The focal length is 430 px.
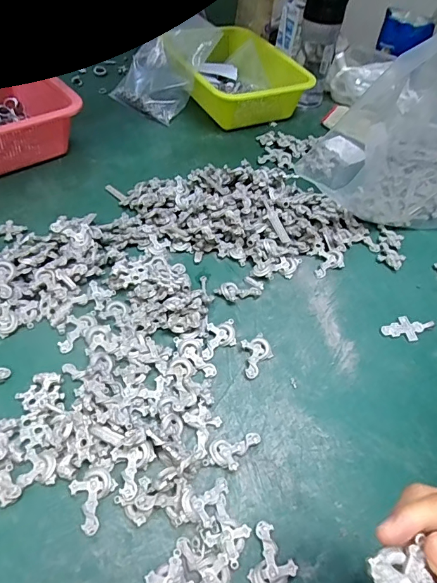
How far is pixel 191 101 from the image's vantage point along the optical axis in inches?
29.73

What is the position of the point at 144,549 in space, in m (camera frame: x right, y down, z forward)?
(-0.053, 0.186, 0.308)

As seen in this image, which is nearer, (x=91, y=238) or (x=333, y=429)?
(x=333, y=429)

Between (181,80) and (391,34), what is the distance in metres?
2.10

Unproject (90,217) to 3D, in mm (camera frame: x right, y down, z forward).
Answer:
(-159, -91, 526)

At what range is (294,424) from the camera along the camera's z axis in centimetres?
37.9

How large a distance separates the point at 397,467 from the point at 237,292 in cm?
22.6

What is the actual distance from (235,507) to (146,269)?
0.833ft

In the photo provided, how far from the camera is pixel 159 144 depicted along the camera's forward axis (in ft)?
2.23

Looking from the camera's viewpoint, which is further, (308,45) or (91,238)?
(308,45)

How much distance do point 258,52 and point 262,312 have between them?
61.0 cm

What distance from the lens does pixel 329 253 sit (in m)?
0.52

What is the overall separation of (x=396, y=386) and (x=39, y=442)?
32.7cm

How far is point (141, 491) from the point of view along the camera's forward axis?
0.33 meters

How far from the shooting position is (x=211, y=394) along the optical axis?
0.39m

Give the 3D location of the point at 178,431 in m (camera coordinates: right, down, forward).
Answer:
(-0.033, 0.118, 0.358)

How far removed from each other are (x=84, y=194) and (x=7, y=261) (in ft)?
0.57

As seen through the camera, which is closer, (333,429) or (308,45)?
(333,429)

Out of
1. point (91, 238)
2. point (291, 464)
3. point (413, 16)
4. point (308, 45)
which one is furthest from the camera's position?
point (413, 16)

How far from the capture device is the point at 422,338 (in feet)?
1.48

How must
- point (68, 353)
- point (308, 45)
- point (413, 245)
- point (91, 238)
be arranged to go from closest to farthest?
point (68, 353) < point (91, 238) < point (413, 245) < point (308, 45)

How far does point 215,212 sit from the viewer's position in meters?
0.53

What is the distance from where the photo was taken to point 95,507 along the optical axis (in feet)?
1.05
